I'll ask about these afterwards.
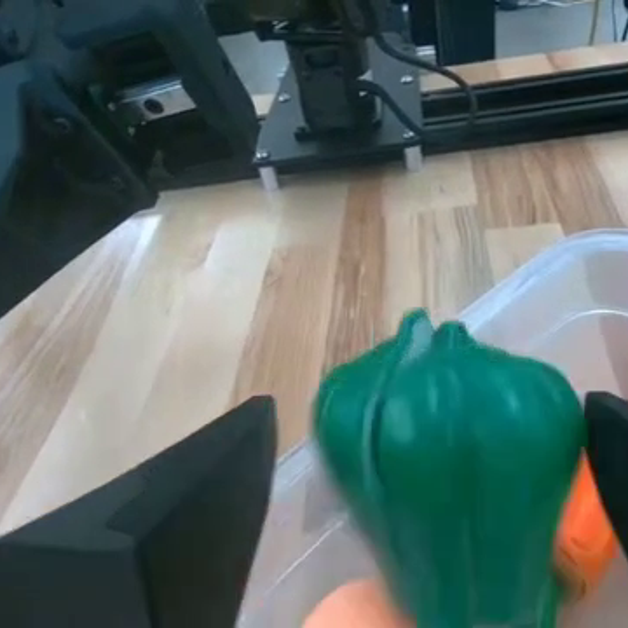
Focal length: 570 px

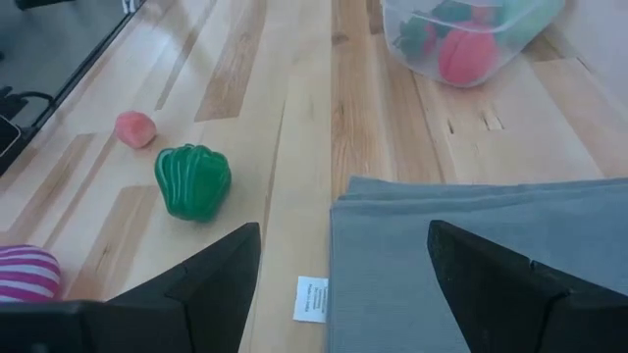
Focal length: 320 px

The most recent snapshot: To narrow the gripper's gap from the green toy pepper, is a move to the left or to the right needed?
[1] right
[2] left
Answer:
2
